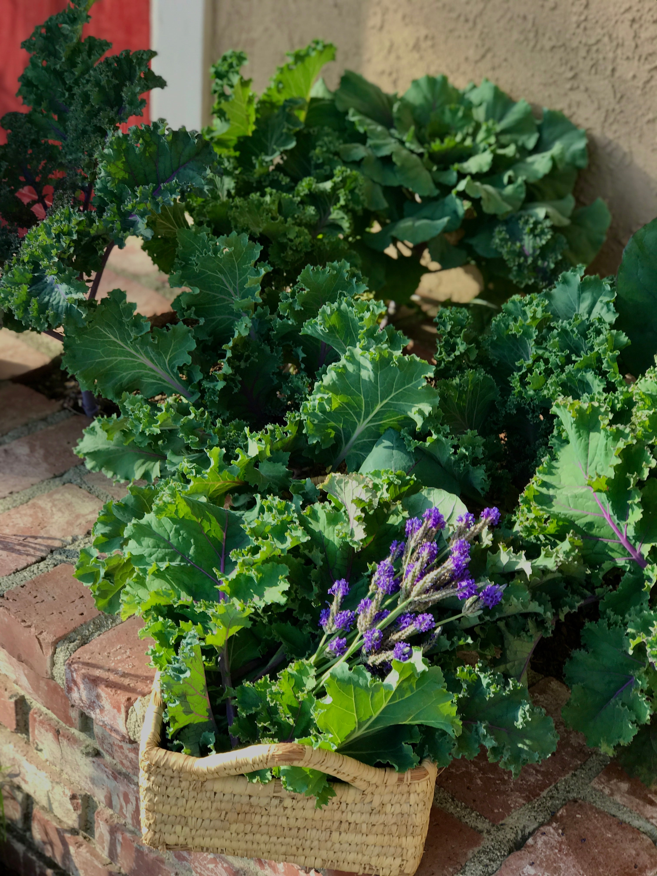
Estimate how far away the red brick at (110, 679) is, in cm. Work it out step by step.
Edge pixels: (132, 617), (132, 741)
Physical size ≈ 20.7 cm
Apparent size = 741 − 617 = 124 px
Focal length ≈ 850 px
Distance from the camera = focal length × physical size / apparent size = 850 × 20.7 / 124 = 141.9 cm
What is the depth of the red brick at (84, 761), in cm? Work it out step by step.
Edge pixels: (29, 718), (139, 807)
Physical size ≈ 26.7 cm
Apparent size = √((139 − 29)² + (807 − 718)²) = 141 px
Distance from the camera = focal length × physical size / apparent size = 850 × 26.7 / 141 = 161.0 cm
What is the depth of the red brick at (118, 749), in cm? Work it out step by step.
Edge pixels: (93, 724), (138, 762)
Physical size ≈ 10.1 cm
Apparent size = √((138 − 93)² + (762 − 724)²) = 59 px
Distance from the camera = focal length × physical size / apparent size = 850 × 10.1 / 59 = 145.5 cm
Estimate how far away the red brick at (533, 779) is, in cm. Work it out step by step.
Edge pixels: (454, 797), (568, 690)
Physical size ≈ 24.4 cm
Apparent size = √((568 − 454)² + (797 − 690)²) = 156 px
Distance from the camera = focal length × physical size / apparent size = 850 × 24.4 / 156 = 132.9 cm
